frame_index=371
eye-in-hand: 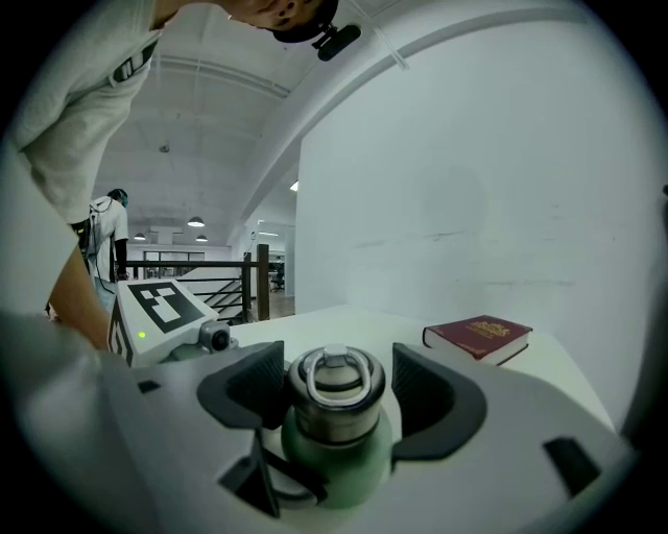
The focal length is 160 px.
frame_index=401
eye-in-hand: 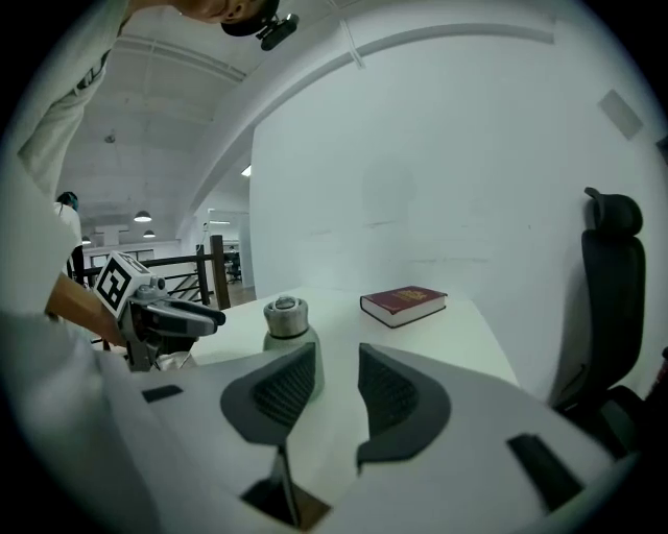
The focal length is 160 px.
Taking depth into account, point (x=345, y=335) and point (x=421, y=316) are 8.2 inches apart.
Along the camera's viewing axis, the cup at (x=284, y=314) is 6.2 inches out.
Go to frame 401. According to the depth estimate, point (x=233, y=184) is 146.1 inches from the camera.
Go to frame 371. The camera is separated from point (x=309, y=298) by 40.9 inches.
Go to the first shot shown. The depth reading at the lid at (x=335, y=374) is 2.6 inches.
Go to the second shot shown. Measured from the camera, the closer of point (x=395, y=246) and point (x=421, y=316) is point (x=421, y=316).
